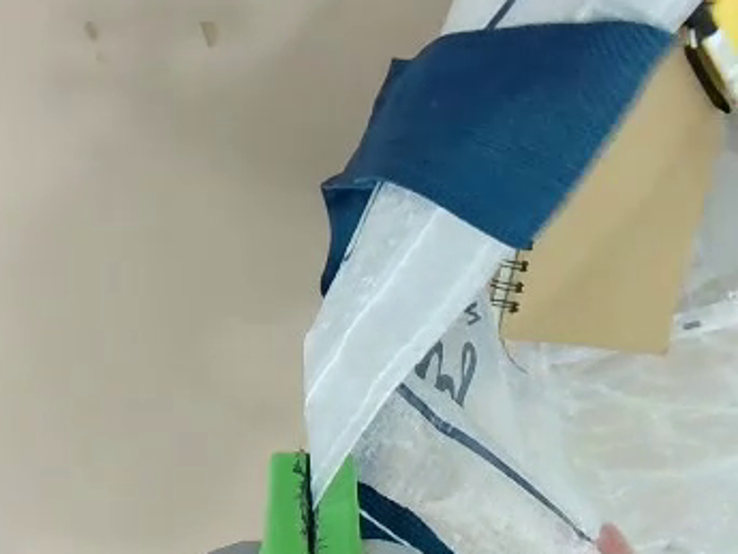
Q: Please tell me the depth of point (272, 99) as seen from the camera.
1: 120.9cm 2: 66.5cm 3: 36.6cm 4: 219.9cm
A: 3: 36.6cm
Q: What is the distance between the camera and point (189, 368)?
1: 40.0cm 2: 82.2cm
A: 1: 40.0cm
Q: Along the viewing direction, how far away is point (108, 341)?
1: 39.3cm 2: 81.4cm
A: 1: 39.3cm
Q: In this picture, how far from the camera is point (306, 223)?
1: 266.2cm 2: 73.1cm 3: 38.3cm 4: 139.4cm
A: 3: 38.3cm
Q: Calculate the distance from point (272, 99) to point (54, 345).
1: 8.1cm 2: 17.6cm
A: 2: 17.6cm
